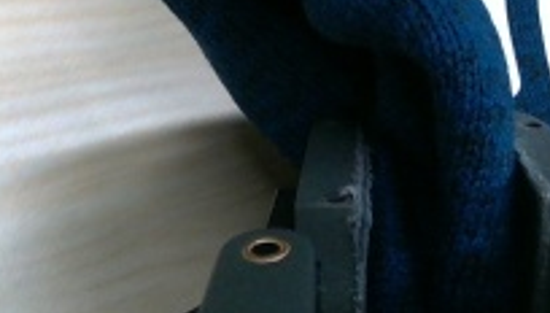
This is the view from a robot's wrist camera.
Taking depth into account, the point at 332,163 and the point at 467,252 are 2.3 centimetres apart.
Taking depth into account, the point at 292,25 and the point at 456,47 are 3.5 centimetres apart.
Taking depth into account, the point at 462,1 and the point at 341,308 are 4.6 centimetres apart.
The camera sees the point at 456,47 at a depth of 7.7 centimetres.
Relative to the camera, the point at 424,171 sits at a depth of 9.1 centimetres.
